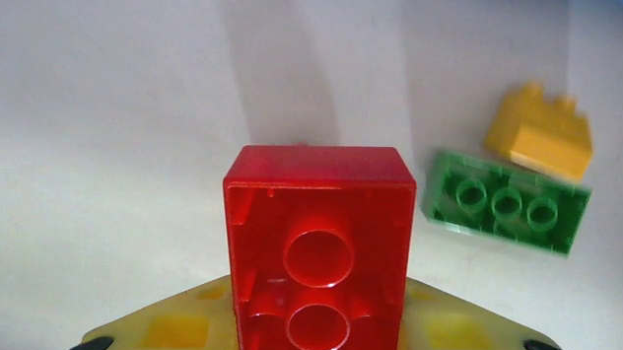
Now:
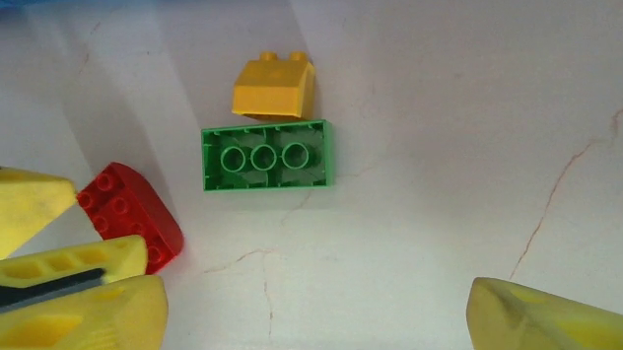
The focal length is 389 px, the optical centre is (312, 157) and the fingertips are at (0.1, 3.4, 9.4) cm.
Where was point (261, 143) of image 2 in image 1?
[506, 187]
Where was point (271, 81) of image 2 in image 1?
[558, 131]
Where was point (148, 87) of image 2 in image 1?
[361, 63]
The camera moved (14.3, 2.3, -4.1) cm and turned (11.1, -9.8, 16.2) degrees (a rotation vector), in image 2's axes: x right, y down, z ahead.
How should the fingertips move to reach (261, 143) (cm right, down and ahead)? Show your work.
In image 1: (506, 187)
Lens distortion: small
Corrected for the turn = (506, 187) rotated by (-11.1, 9.8, -16.2) degrees = (615, 198)
Shift in x = 615 − 261 = 354 px
Pixels from centre = 615 − 312 = 303 px
Depth = (focal length × move right − pixels from centre × move ahead) ÷ shift = (389 × 14.3 − 303 × (-4.1)) ÷ 354 = (5562.7 − (-1242.3)) ÷ 354 = 6805 ÷ 354 = 19.2 cm
Right of the camera = (x − centre x) × depth ÷ focal length = (261 − 312) × 19.2 ÷ 389 = -2.5 cm
Down from the camera = (y − centre y) × depth ÷ focal length = (143 − 157) × 19.2 ÷ 389 = -0.7 cm
From the fingertips = (right, down, depth) − fingertips = (-2.5, -0.7, 19.2) − (0.1, 3.4, 9.4) = (-2.6, -4.1, 9.8) cm
Would the fingertips close on that exact spot? no
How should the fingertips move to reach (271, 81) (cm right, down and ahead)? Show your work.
In image 1: (558, 131)
Lens distortion: small
Corrected for the turn = (558, 131) rotated by (-11.1, 9.8, -16.2) degrees = (650, 121)
Shift in x = 650 − 271 = 379 px
Pixels from centre = 650 − 312 = 338 px
Depth = (focal length × move right − pixels from centre × move ahead) ÷ shift = (389 × 14.3 − 338 × (-4.1)) ÷ 379 = (5562.7 − (-1385.8)) ÷ 379 = 6948.5 ÷ 379 = 18.3 cm
Right of the camera = (x − centre x) × depth ÷ focal length = (271 − 312) × 18.3 ÷ 389 = -1.9 cm
Down from the camera = (y − centre y) × depth ÷ focal length = (81 − 157) × 18.3 ÷ 389 = -3.6 cm
From the fingertips = (right, down, depth) − fingertips = (-1.9, -3.6, 18.3) − (0.1, 3.4, 9.4) = (-2.0, -7.0, 8.9) cm
Would the fingertips close on that exact spot? no
